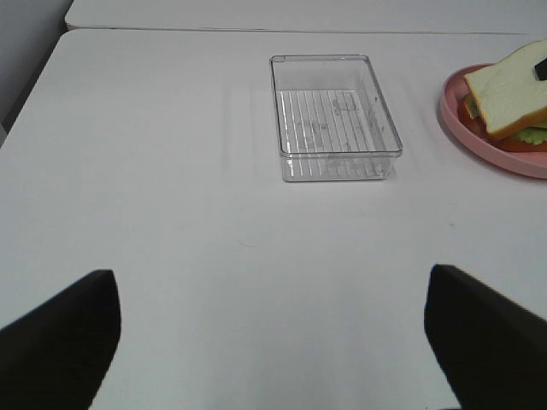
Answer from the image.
1. Does the spot at (270, 169) fall at a range of less than 33 inches from the camera? True or false?
true
2. how far away is the spot at (280, 14) from the camera in this shot
Measure in inches. Digits only.
29.0
3. Checking: how far is the spot at (82, 266) from my camera right now? Measure in inches. Digits only.
15.7
4. What's the 3D distance the spot at (233, 238) to the spot at (123, 346)? Measure in inches. Digits only.
5.4
5. depth of the spot at (51, 245) relative to the spot at (102, 320), how much more
Measure in inches. Digits only.
12.0
6. What's the straight distance from the spot at (280, 14) over to the spot at (270, 169)? Measure in inches. Digits only.
14.6
7. Next: the spot at (123, 346) or the spot at (233, 238), which is closer to the camera?
spot at (123, 346)
